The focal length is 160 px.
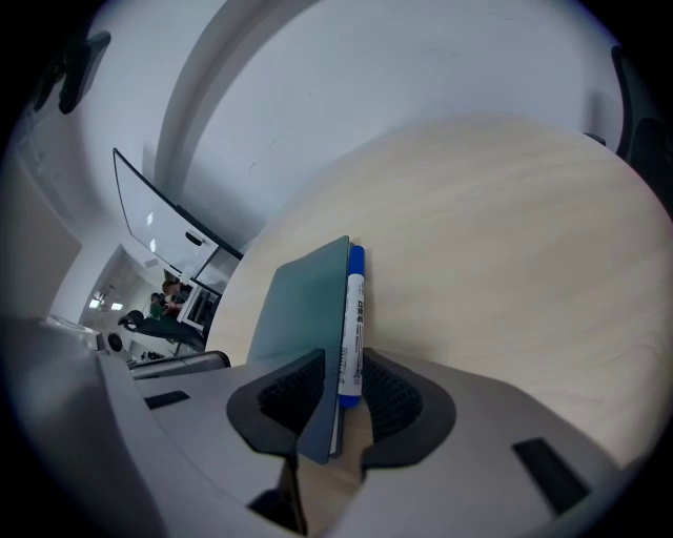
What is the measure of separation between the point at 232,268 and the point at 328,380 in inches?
83.19

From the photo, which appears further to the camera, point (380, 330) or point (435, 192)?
point (435, 192)

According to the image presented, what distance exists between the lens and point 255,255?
49.5 cm

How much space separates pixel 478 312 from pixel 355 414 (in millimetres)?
112

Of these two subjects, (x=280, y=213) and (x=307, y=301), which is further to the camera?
(x=280, y=213)

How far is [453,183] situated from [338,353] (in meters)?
0.23

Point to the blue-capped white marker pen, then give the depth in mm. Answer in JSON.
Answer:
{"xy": [349, 316], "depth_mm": 127}

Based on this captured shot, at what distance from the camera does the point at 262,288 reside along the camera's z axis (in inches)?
12.08

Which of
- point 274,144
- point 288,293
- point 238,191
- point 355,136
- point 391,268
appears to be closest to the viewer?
point 391,268

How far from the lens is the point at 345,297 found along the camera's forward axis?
14.7 cm

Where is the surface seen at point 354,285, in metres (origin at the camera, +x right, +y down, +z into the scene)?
(0.015, 0.015, 0.147)

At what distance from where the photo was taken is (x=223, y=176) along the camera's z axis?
764 mm

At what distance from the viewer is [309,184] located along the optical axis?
62.7 centimetres

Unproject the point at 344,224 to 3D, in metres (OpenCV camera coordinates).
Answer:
(0.009, -0.073, 0.251)

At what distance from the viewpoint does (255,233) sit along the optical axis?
1.16 metres

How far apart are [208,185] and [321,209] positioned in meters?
1.05

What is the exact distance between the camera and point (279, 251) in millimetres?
363

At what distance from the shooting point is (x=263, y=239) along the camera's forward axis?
55.2cm
